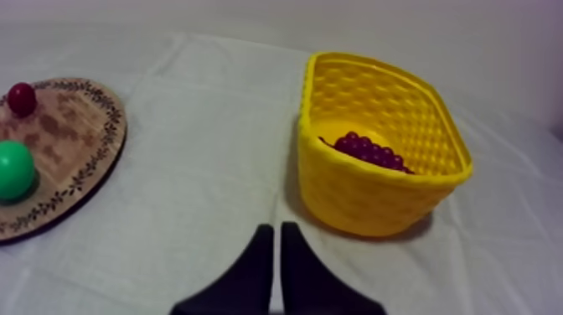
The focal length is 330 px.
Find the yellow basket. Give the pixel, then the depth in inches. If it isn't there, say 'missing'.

(378, 201), 11.0 in

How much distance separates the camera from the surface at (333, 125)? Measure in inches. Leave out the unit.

18.0

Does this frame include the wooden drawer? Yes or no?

No

